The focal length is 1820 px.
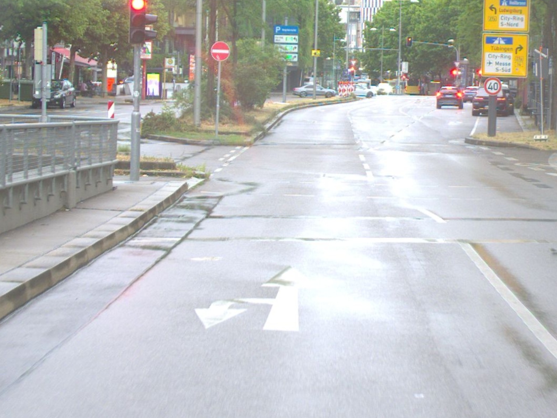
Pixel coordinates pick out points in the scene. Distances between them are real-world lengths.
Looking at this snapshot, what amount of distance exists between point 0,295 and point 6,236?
5.18 m

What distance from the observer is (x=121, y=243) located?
64.9ft

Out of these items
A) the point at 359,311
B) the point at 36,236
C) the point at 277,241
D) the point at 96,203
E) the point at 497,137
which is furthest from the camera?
the point at 497,137

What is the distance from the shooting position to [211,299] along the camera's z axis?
1452 centimetres

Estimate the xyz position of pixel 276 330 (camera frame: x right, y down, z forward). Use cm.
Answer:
(-1, 84, 1276)

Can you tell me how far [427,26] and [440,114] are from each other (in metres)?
2.89

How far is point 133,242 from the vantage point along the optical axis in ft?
66.9

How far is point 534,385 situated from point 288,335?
7.92ft

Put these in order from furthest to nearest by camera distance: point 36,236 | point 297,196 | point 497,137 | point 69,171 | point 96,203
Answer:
point 497,137
point 297,196
point 96,203
point 69,171
point 36,236

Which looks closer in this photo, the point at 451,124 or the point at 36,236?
the point at 36,236

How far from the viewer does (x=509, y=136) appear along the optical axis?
57456 mm

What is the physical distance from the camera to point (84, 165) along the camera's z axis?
2350 cm

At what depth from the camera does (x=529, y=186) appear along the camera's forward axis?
3347 cm

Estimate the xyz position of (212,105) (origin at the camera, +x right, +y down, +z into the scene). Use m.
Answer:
(-2.26, -3.51, 62.47)

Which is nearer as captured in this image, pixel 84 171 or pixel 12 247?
pixel 12 247

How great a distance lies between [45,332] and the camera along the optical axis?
12.5 meters

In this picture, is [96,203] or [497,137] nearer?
[96,203]

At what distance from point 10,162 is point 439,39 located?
138 ft

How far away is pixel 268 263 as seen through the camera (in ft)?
57.5

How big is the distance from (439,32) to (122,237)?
4051 cm

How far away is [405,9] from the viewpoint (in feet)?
194

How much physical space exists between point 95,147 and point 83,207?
4.07 feet

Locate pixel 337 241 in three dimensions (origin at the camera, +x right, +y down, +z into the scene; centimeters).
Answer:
(67, 37, 2070)
